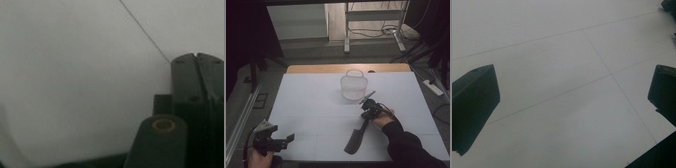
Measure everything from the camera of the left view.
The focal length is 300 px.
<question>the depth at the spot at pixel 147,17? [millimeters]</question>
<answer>115 millimeters</answer>
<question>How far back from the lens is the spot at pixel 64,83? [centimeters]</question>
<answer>12.1 centimeters</answer>
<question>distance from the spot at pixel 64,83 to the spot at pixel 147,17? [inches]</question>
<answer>1.6 inches</answer>
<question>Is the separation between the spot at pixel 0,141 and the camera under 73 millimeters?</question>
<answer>No</answer>
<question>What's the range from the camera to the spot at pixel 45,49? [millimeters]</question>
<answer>123 millimeters</answer>
